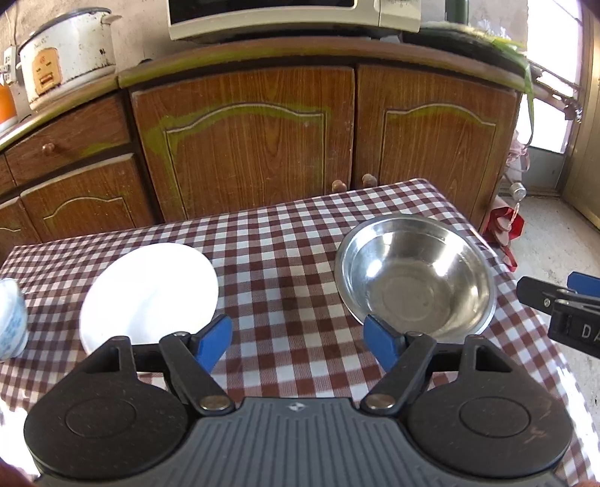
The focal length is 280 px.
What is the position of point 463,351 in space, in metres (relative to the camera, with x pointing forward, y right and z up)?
(0.081, 0.057, -0.034)

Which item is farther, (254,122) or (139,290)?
(254,122)

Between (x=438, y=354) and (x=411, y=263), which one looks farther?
(x=411, y=263)

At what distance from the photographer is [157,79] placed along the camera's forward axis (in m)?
0.334

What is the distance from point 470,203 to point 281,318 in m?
0.539

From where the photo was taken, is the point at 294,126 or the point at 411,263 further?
the point at 294,126

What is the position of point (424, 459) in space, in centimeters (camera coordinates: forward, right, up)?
(4.1, 2.5, -4.1)

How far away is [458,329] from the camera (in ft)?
0.741

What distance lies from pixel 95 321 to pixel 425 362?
0.280 meters

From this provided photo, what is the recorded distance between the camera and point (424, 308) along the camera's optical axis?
0.274 metres

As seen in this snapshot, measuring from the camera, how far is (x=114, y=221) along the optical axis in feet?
1.642

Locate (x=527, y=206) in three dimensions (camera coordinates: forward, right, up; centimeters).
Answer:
(120.9, 133.3, 28.5)

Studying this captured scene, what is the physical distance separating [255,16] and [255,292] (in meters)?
0.447

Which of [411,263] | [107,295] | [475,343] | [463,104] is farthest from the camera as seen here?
[463,104]

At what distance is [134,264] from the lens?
26.7 cm

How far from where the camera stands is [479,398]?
5.5 cm

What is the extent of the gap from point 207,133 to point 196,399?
0.439 m

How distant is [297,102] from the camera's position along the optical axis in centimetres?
39.4

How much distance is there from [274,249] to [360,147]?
25.3 centimetres

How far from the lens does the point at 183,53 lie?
31.6 centimetres

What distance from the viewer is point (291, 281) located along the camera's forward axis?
310mm

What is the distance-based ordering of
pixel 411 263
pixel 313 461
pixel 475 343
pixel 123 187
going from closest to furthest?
pixel 313 461 < pixel 475 343 < pixel 411 263 < pixel 123 187

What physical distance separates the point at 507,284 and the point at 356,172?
32.1 cm
